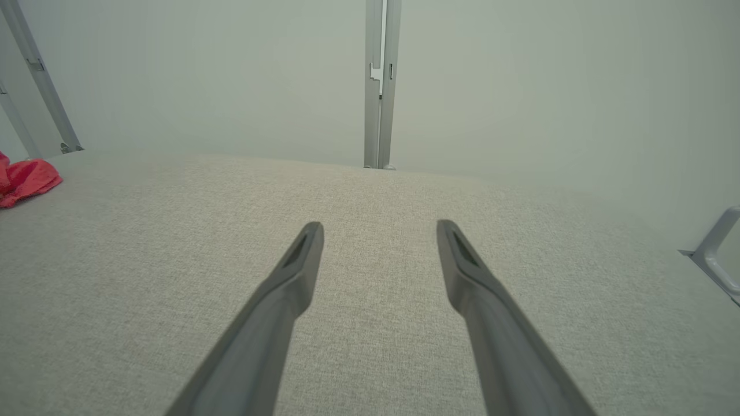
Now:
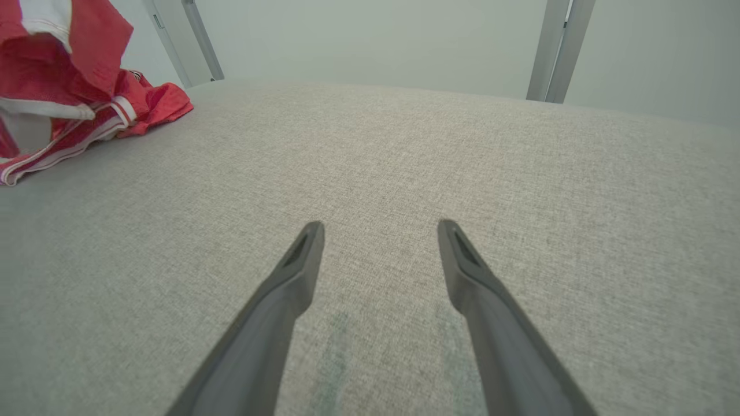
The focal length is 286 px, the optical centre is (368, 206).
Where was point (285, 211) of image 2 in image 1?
[166, 251]
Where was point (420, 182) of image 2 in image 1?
[262, 223]
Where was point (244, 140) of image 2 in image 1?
[123, 206]
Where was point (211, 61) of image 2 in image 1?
[64, 127]
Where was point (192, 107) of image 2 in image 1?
[61, 180]
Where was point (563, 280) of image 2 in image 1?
[330, 261]
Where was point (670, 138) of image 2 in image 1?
[408, 186]
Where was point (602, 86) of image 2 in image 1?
[407, 152]
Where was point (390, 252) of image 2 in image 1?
[239, 263]
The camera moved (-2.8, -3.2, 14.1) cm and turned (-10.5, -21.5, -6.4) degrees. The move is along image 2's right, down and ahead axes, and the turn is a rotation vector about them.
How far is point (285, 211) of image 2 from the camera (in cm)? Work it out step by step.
In image 1: (166, 251)
Lens distortion: small
Corrected for the turn = (166, 251) rotated by (10.5, 21.5, 6.4) degrees = (298, 181)
Disparity in y = 181 - 211 = -30 px
Pixels from centre = 181 - 206 = -25 px
Depth = (focal length · move down - pixels from centre · move ahead) / disparity = (286 · (-3.2) - (-25) · 14.1) / (-30) = (-915.2 - (-352.5)) / (-30) = -562.7 / (-30) = 18.8 cm
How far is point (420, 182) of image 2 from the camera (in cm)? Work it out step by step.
In image 1: (262, 223)
Lens distortion: small
Corrected for the turn = (262, 223) rotated by (10.5, 21.5, 6.4) degrees = (375, 165)
Disparity in x = 375 - 420 = -45 px
Pixels from centre = 375 - 368 = 7 px
Depth = (focal length · move right - pixels from centre · move ahead) / disparity = (286 · (-2.8) - 7 · 14.1) / (-45) = (-800.8 - 98.7) / (-45) = -899.5 / (-45) = 20.0 cm
